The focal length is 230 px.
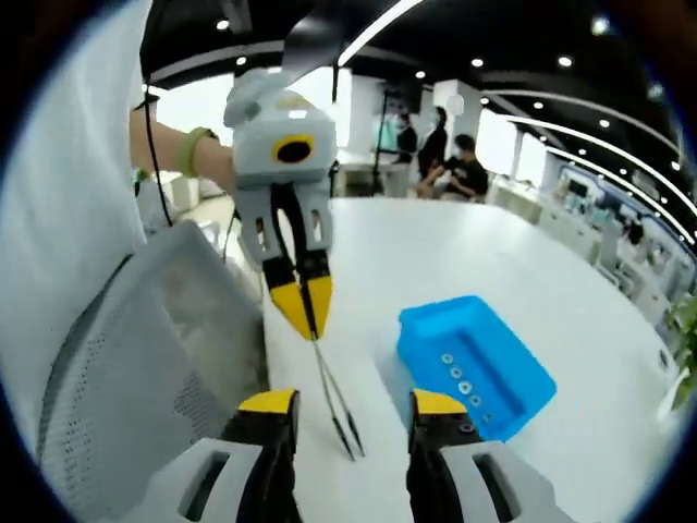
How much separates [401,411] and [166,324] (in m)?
0.24

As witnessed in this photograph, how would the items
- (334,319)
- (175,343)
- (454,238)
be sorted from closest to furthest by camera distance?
1. (175,343)
2. (334,319)
3. (454,238)

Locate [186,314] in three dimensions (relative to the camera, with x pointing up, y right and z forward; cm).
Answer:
(-3.4, -16.2, 18.4)

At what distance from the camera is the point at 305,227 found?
0.18 metres

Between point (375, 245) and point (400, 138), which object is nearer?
point (375, 245)

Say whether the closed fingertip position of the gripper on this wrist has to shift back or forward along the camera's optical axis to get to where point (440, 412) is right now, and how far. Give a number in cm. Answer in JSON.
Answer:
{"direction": "back", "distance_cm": 4.9}

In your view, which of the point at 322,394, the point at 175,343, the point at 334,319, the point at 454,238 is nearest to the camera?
the point at 175,343

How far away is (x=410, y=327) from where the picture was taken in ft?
0.73

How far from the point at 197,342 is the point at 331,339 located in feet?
0.51

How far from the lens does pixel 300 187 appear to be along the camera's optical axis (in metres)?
0.17

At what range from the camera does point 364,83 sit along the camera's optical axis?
3.10m

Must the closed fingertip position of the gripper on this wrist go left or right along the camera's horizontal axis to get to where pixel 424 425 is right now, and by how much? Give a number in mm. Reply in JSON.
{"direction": "right", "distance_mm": 23}

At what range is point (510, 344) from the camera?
21.1 centimetres

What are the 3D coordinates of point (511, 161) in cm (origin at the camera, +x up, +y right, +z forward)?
(298.3, 405.5, 419.9)

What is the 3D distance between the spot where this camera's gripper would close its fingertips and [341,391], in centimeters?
10.3

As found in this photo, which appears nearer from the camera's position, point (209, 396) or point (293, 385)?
point (209, 396)

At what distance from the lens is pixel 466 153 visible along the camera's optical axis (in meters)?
1.65

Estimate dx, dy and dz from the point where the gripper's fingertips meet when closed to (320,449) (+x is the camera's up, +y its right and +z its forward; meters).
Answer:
(-0.086, -0.030, 0.035)

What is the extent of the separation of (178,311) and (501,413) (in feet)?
1.15

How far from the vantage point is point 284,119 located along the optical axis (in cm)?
10.9

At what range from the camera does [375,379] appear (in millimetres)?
228

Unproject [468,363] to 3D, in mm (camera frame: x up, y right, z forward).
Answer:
(-102, 143, 240)

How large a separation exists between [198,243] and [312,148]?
6.75 inches

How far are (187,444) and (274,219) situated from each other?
0.20 meters

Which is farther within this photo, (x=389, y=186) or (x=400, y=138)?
(x=389, y=186)

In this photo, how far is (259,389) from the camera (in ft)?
0.74

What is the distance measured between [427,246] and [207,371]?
19.15 inches
